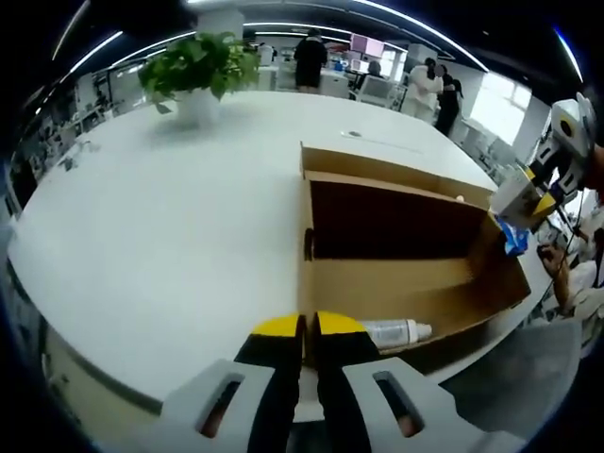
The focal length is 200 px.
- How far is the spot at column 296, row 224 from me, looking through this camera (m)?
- 0.271 meters
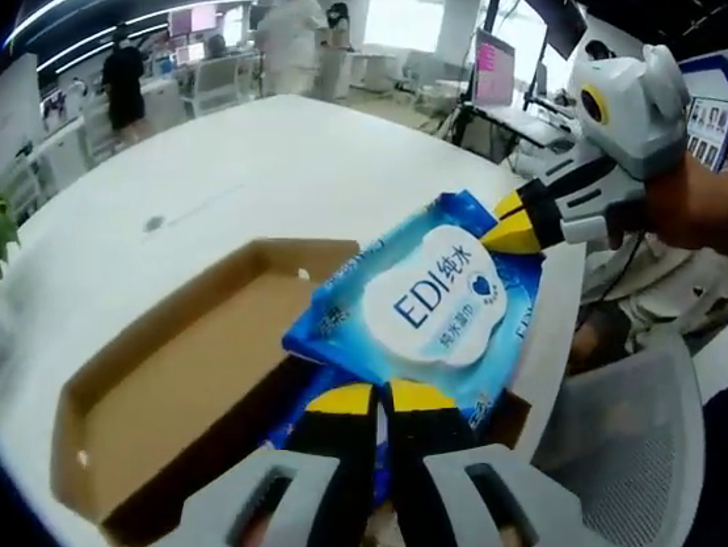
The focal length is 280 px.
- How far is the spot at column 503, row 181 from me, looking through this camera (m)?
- 0.555 meters
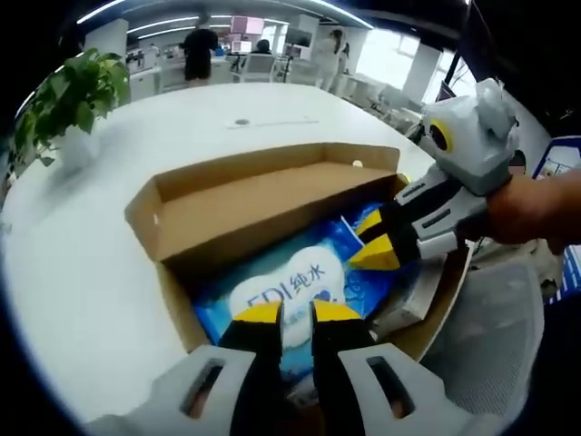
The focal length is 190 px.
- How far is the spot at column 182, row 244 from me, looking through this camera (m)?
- 0.122 meters
